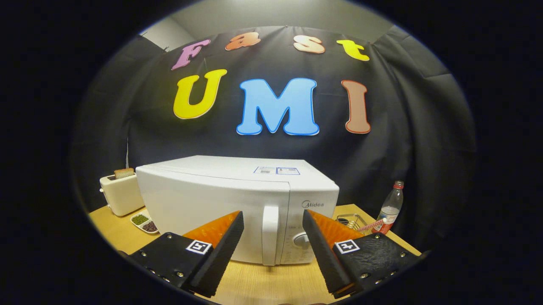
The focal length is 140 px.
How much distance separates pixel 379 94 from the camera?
47.7 cm

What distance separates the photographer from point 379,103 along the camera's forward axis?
0.480m

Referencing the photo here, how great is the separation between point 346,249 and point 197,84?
0.803 m

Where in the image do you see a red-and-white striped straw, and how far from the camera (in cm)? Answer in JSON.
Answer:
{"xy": [370, 225], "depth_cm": 22.5}

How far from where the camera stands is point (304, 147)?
20.23 inches

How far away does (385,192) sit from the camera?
492 mm

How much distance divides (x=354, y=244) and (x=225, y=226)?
0.354ft

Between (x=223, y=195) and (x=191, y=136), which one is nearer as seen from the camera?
(x=223, y=195)

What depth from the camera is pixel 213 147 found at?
53.4cm

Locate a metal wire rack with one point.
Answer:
(352, 220)

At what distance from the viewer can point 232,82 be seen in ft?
1.701

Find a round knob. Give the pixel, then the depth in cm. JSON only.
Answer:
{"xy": [300, 239], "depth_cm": 17.7}

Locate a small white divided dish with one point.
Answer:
(144, 222)

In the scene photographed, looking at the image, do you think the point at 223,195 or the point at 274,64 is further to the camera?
the point at 274,64

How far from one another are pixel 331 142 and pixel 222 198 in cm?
46.1

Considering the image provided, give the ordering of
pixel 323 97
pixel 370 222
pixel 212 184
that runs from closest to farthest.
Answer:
pixel 212 184
pixel 370 222
pixel 323 97

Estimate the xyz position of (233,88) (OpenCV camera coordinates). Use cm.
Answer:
(-18.1, -34.7, 51.8)

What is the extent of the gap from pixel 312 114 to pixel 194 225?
0.537 metres

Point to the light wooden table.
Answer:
(254, 284)

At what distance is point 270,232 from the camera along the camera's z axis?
0.147m

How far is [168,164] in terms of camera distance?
252 mm

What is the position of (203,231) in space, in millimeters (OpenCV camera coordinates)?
(-61, 72, 92)
